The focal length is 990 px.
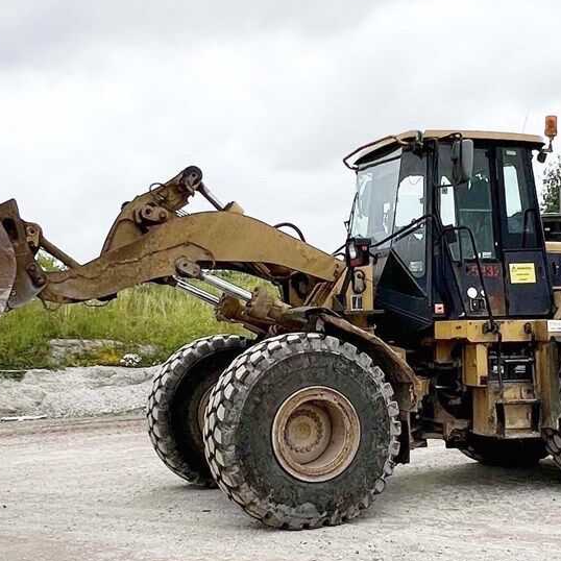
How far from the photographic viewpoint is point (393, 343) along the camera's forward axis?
26.0 feet

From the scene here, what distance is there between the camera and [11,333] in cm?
1634

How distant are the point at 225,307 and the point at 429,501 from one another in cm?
210

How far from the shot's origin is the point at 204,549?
5899 mm

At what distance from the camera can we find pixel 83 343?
55.8ft

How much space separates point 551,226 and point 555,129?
3.26 feet

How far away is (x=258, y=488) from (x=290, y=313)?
1.35m

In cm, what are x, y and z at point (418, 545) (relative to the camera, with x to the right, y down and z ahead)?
(82, 158, 583)

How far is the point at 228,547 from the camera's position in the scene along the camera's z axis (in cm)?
590

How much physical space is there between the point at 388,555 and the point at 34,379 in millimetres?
10911

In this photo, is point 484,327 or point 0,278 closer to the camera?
point 0,278

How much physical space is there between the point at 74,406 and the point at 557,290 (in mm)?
9202

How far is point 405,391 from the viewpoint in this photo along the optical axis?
7.13m

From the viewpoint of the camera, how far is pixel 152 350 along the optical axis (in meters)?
17.4

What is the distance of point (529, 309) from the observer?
7.80 m

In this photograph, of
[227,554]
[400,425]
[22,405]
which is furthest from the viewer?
[22,405]

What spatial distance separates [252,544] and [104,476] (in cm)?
340

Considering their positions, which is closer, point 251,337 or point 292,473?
point 292,473

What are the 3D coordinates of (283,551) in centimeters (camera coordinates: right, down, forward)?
(2, 160, 578)

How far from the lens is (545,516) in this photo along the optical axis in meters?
6.65

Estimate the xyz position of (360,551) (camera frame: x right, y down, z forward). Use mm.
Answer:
(469, 1591, 5749)

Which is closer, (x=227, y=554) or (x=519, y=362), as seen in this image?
(x=227, y=554)

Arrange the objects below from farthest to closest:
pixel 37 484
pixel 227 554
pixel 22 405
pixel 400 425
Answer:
pixel 22 405
pixel 37 484
pixel 400 425
pixel 227 554
